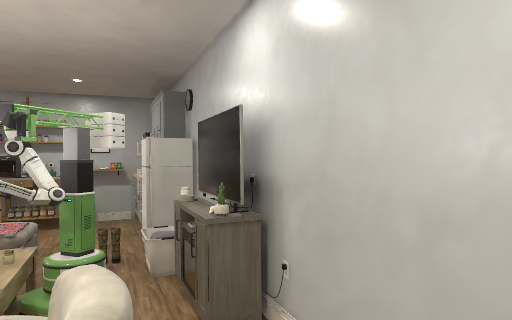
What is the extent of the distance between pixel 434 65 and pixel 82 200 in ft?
7.48

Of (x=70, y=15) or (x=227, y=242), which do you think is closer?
(x=227, y=242)

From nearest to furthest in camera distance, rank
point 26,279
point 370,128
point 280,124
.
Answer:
1. point 370,128
2. point 280,124
3. point 26,279

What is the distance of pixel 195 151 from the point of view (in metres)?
4.72

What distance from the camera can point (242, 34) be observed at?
305.4 cm

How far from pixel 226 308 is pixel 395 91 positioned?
179.9cm

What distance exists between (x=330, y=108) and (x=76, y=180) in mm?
1777

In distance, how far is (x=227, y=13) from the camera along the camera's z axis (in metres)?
3.10

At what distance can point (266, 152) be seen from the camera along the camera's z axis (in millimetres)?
2619

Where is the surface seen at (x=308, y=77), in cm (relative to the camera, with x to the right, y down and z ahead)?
(30.6, -48.1, 206.5)

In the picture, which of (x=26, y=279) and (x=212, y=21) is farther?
(x=212, y=21)

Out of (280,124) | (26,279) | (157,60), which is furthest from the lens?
(157,60)

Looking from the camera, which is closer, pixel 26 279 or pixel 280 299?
pixel 280 299

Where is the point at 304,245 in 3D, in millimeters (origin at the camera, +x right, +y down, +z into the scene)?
(291, 513, 2127)

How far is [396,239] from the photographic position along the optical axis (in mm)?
1448

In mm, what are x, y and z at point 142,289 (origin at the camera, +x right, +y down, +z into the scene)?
(-1023, 1167, 3193)

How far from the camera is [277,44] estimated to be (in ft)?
7.98

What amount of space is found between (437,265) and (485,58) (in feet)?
2.35

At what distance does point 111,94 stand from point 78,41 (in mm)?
3155

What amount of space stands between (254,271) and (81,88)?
5.22 m

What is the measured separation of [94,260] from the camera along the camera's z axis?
2.43 metres

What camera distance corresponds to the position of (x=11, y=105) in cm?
204.7

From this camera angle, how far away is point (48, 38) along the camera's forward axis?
12.077 feet
